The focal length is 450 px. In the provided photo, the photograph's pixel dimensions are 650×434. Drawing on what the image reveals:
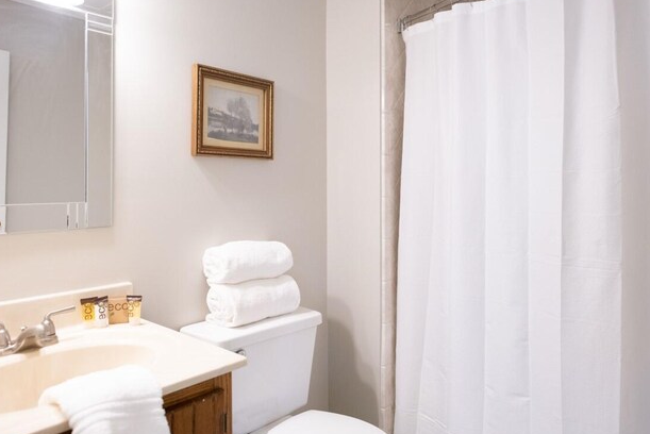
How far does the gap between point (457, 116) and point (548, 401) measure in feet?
3.09

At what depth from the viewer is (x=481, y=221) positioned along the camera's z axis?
5.01ft

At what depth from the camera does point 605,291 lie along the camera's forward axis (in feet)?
3.95

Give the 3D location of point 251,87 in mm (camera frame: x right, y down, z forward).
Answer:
(-275, -485, 1676)

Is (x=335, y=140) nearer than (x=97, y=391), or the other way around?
(x=97, y=391)

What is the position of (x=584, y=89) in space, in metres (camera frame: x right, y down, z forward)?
(0.73, -0.36, 1.25)

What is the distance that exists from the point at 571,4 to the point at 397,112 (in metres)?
0.71

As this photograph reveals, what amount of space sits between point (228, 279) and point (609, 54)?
50.7 inches

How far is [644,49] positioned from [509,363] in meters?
0.99

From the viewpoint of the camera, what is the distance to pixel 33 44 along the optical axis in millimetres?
1182

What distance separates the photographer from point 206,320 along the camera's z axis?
1.53 metres

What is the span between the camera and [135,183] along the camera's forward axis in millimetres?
1379

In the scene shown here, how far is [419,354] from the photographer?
1.74 m

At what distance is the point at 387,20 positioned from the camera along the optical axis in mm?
1782

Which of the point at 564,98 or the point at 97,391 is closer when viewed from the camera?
the point at 97,391

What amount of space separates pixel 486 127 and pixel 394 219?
1.74ft

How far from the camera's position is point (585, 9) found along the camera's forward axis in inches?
49.3

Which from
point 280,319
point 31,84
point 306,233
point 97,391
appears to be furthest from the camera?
point 306,233

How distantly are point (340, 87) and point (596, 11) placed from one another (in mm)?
989

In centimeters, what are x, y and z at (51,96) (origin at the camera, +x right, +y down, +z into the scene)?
(-74, -33, 122)

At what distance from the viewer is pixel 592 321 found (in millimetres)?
1231

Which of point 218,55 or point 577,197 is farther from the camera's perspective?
point 218,55

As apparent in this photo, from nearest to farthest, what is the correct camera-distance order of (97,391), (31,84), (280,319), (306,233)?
(97,391) < (31,84) < (280,319) < (306,233)
